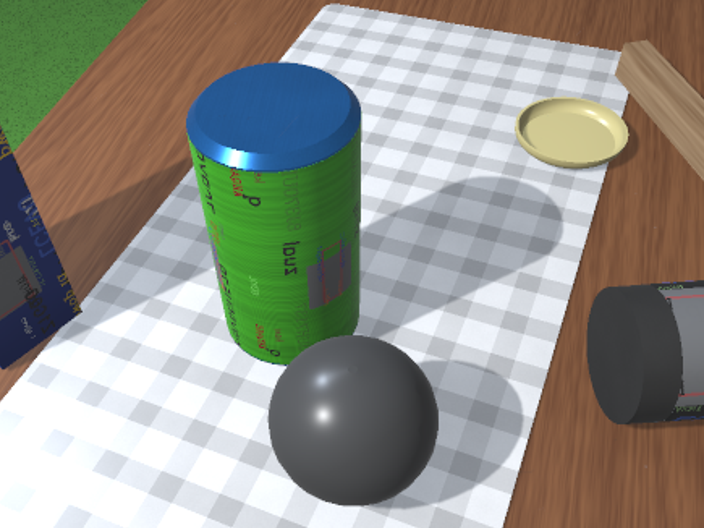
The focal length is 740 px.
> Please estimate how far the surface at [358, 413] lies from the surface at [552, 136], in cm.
27.3
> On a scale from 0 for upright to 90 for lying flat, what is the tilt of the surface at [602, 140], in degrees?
90
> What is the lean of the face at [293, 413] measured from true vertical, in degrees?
42
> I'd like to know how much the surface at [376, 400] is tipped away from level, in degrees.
24
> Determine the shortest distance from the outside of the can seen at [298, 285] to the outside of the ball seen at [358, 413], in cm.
2.0
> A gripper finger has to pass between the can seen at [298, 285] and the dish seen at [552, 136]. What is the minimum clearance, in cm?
14.6
